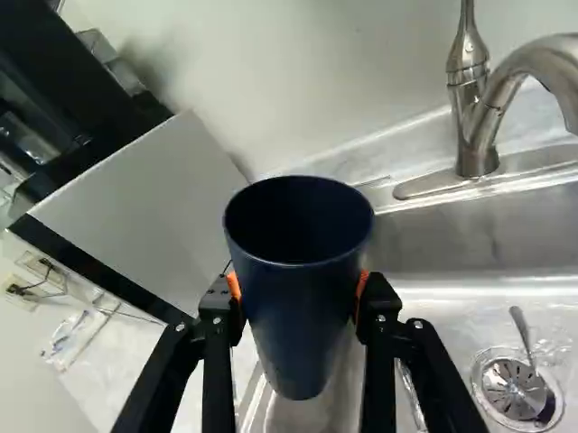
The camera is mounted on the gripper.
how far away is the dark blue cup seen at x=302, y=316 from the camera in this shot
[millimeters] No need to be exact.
112

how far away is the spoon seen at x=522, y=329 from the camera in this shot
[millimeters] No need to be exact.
339

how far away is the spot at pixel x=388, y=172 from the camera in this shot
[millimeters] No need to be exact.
473

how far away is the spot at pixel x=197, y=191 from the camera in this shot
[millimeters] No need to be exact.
452

